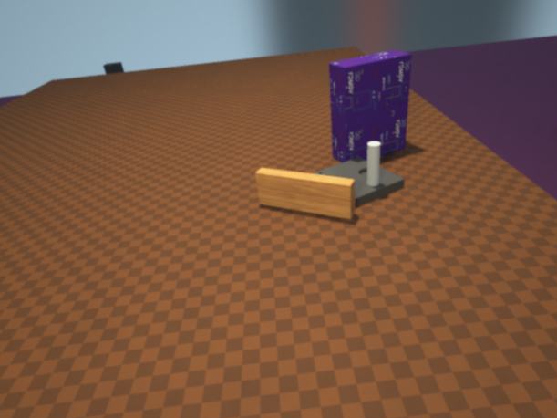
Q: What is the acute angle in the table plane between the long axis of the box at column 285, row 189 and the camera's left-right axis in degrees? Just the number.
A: 27
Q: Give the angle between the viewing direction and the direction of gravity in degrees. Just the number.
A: 59
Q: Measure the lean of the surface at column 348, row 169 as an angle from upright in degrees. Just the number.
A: 90
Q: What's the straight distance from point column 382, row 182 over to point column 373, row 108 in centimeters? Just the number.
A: 11
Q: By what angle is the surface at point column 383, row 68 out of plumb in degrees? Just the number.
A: 0
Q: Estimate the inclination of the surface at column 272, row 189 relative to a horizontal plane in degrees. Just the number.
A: 90
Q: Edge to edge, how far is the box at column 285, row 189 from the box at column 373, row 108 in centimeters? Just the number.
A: 11
